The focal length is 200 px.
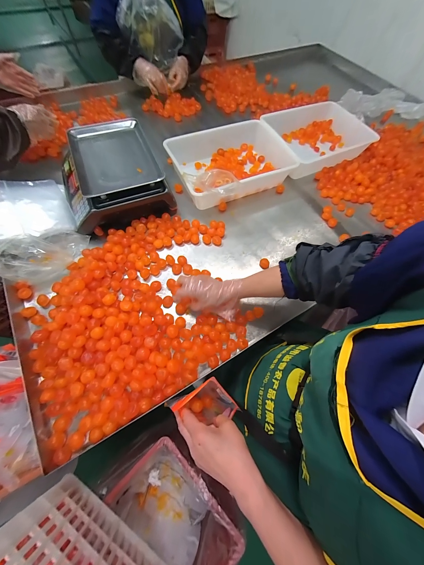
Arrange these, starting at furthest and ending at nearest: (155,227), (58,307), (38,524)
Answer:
(155,227) > (58,307) > (38,524)

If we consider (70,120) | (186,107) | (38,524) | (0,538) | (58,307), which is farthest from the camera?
(186,107)

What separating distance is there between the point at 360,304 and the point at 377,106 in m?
1.303

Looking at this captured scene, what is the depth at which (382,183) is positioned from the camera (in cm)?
78.6

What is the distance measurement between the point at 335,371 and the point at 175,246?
1.786 feet

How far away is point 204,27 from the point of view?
92.2cm

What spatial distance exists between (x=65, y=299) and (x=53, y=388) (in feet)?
0.727

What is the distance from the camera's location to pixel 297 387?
1.151 feet

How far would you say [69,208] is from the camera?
0.636 metres

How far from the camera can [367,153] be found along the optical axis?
0.851 m

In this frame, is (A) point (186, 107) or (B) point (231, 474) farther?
(A) point (186, 107)

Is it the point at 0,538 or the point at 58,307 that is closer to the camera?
the point at 0,538

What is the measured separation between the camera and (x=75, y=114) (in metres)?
0.883

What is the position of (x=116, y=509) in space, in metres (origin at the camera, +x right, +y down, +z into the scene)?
(-0.264, 0.625, 0.544)

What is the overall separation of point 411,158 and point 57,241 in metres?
1.409

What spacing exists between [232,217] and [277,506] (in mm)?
700

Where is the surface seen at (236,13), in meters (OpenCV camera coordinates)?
(0.217, -2.367, 1.742)

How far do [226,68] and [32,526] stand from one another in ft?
5.884

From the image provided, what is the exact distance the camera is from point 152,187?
60.7 centimetres

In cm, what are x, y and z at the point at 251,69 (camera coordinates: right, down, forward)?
(22.3, -119.1, 110.6)

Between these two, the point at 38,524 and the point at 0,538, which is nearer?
the point at 0,538

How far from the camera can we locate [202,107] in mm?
953

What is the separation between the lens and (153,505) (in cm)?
59.1
